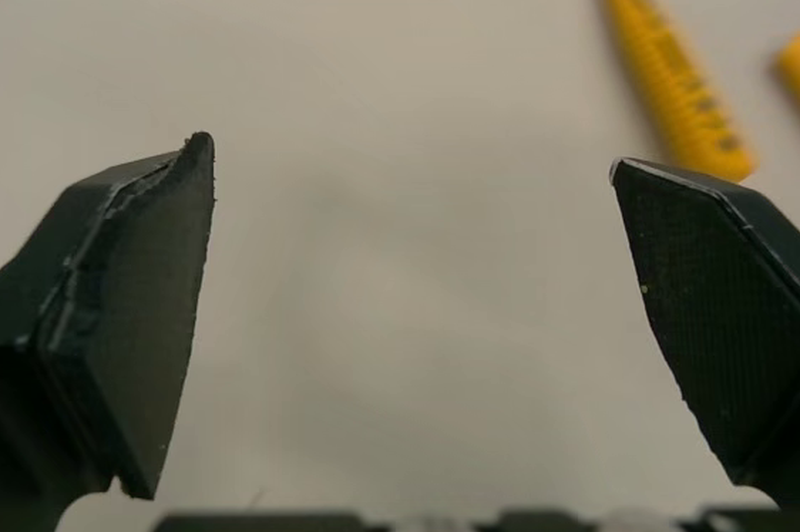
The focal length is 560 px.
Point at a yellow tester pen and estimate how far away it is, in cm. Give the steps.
Location: (688, 111)
Edges: (632, 70), (681, 42)
Size in pixels = √((681 - 632)² + (70 - 42)²) = 56 px
Actual size ≈ 2.0 cm
Distance = focal length × actual size / size in pixels = 560 × 2.0 / 56 = 20.0 cm
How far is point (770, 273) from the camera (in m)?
0.062
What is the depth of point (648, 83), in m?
0.198
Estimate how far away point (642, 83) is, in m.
0.202
